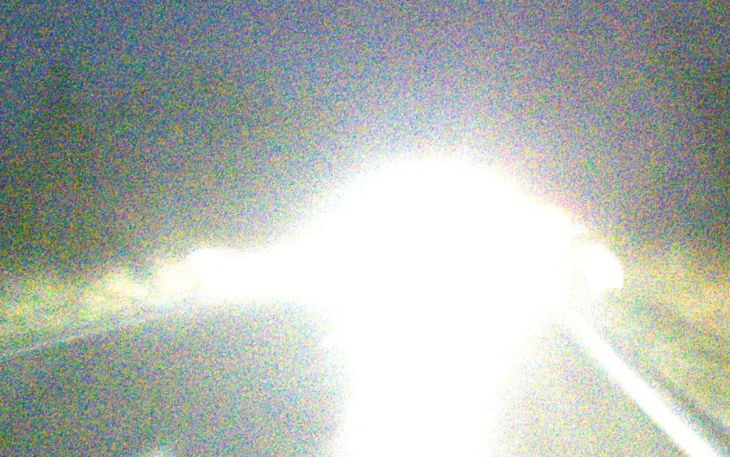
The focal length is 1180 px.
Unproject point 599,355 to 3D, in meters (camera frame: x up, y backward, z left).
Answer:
(-1.57, -15.18, -3.04)

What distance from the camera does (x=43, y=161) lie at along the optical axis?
29.8 metres

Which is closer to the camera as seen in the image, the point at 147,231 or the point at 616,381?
the point at 616,381

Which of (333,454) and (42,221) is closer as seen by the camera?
(333,454)

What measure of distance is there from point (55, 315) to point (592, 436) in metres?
13.9

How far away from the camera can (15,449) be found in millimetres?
8648

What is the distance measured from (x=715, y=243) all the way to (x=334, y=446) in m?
20.5

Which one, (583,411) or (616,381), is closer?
(583,411)

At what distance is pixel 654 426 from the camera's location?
9.16m

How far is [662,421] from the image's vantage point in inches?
383

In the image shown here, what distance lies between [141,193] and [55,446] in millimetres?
25643

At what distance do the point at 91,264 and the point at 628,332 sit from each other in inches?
645

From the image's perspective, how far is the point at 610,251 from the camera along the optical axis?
92.8ft

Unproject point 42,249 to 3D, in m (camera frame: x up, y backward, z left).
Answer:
(-0.44, -27.24, 7.06)

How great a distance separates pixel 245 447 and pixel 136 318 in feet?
41.4

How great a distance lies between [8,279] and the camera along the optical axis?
24.1 metres

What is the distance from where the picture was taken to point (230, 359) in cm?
1464

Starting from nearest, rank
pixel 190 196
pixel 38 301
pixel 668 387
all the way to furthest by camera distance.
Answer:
pixel 668 387 < pixel 38 301 < pixel 190 196

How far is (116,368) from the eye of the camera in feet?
43.1

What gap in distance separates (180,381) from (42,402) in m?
1.71

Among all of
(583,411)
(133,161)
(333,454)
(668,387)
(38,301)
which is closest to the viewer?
(333,454)

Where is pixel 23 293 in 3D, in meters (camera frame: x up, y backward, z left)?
(-1.25, -24.86, 6.83)

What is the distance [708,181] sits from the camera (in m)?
27.0
